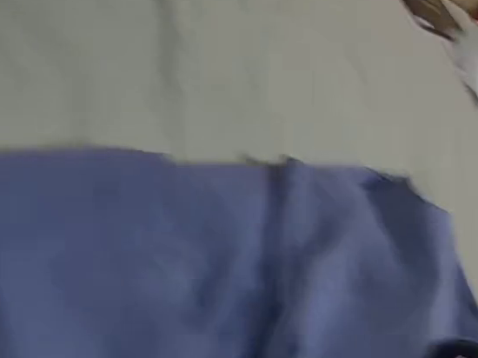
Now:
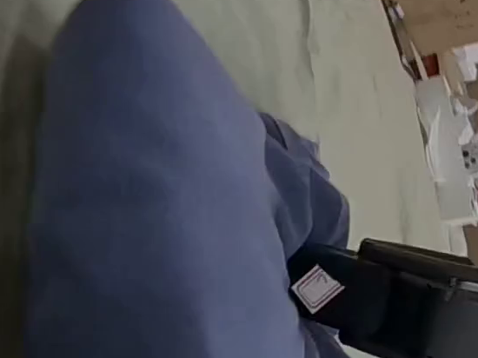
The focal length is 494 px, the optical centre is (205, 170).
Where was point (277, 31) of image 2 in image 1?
[110, 50]
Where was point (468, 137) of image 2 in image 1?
out of view
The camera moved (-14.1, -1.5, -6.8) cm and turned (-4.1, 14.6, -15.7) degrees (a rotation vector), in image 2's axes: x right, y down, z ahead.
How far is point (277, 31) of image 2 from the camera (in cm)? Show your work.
In image 1: (110, 50)
Lens distortion: small
Corrected for the turn = (110, 50) rotated by (4.1, -14.6, 15.7) degrees = (14, -41)
Parallax in x = 14 − 277 = -263 px
Pixels from centre = 14 − 205 = -191 px
Depth = (focal length × move right − pixels from centre × move ahead) / parallax = (494 × (-14.1) − (-191) × (-6.8)) / (-263) = (-6965.4 − 1298.8) / (-263) = -8264.2 / (-263) = 31.4 cm
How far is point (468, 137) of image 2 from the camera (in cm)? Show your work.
In image 1: out of view, so can't triangulate
Depth by eye ≈ 88.0 cm
